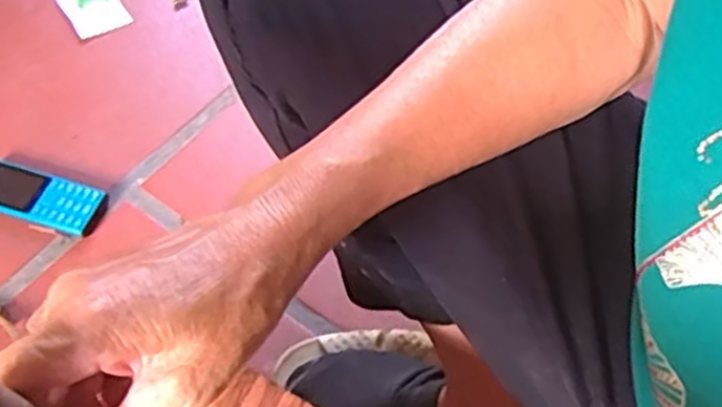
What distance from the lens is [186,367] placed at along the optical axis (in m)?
0.28

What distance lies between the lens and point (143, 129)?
785mm

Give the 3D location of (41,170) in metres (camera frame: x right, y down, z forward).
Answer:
(-0.302, -0.031, 0.740)

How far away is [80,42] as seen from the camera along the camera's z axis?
854 mm

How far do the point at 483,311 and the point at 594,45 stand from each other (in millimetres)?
141

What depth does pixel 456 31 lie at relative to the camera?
1.173 ft

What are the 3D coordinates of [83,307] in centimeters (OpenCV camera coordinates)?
(-9.6, 3.6, 27.1)

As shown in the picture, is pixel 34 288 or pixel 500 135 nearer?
pixel 500 135

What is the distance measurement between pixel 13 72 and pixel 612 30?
0.68 metres

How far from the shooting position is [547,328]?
1.307 feet

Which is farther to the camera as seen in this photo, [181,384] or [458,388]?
[458,388]

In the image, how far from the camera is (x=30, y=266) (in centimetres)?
68.7

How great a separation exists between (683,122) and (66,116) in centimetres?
65.9

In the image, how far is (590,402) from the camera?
0.40 m

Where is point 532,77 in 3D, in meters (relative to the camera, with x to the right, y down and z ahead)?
(0.073, -0.054, 0.346)

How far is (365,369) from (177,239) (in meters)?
0.33

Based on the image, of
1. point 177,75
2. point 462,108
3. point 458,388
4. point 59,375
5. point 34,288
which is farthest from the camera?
point 177,75

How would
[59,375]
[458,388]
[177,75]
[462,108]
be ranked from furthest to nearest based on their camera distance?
[177,75], [458,388], [462,108], [59,375]

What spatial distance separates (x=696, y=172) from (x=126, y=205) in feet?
1.85

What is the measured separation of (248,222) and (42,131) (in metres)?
0.55

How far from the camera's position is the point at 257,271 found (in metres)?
0.29

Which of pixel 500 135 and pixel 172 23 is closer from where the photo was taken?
pixel 500 135

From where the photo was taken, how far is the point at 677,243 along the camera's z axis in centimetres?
28.0
